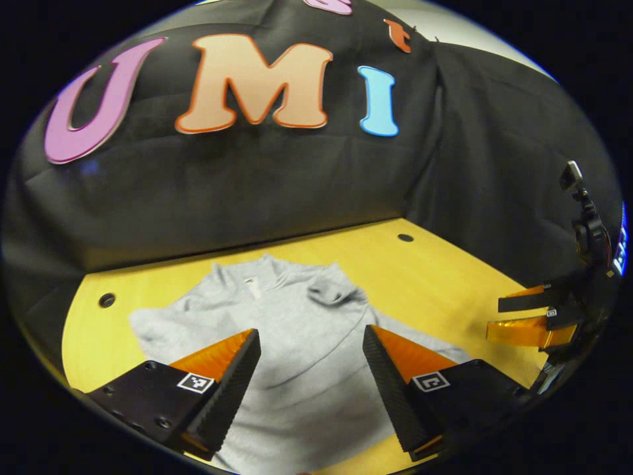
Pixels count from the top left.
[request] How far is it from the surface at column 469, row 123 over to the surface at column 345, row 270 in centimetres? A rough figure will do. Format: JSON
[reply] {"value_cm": 76}
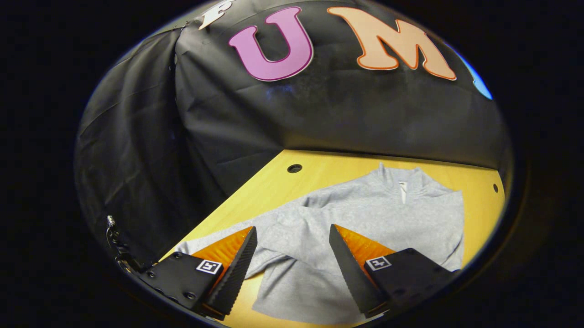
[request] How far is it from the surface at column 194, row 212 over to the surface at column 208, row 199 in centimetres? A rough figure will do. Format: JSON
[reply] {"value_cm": 14}
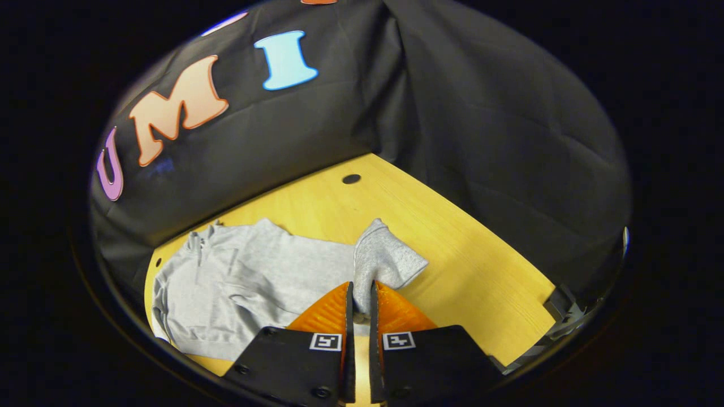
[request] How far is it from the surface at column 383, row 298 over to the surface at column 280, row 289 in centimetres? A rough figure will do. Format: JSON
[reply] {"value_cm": 23}
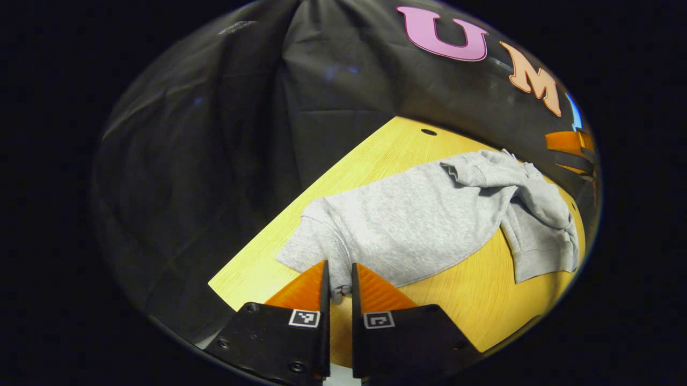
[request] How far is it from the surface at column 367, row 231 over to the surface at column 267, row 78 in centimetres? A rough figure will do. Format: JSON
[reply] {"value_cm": 54}
